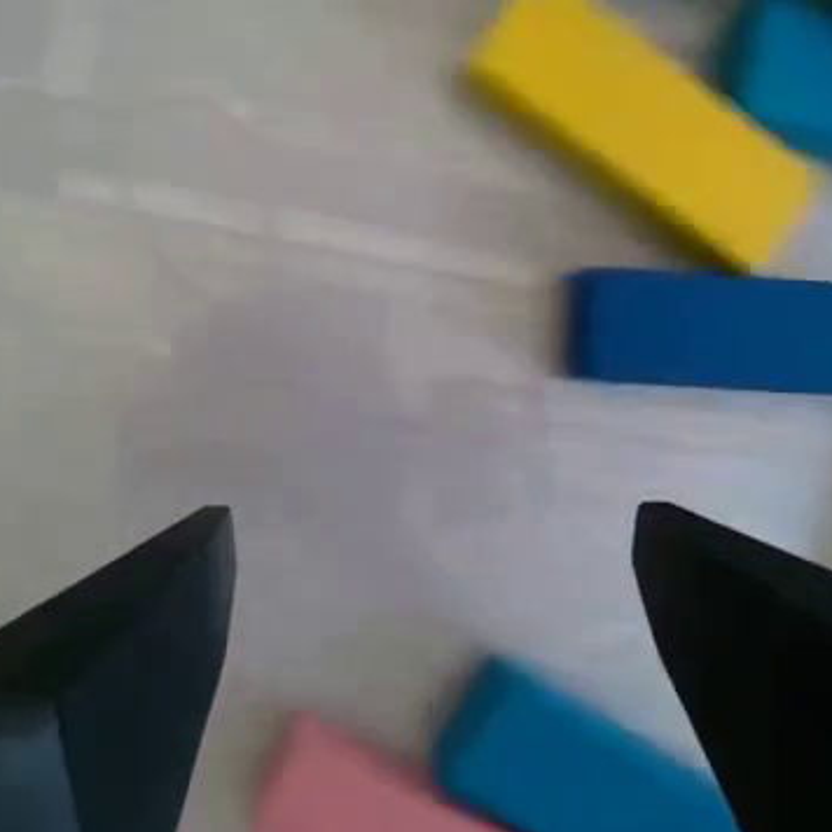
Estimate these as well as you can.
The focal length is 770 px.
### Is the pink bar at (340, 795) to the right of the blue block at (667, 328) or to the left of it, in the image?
Left

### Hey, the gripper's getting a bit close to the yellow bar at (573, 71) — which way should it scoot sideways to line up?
Right

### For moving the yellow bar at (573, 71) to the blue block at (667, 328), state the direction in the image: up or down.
Down

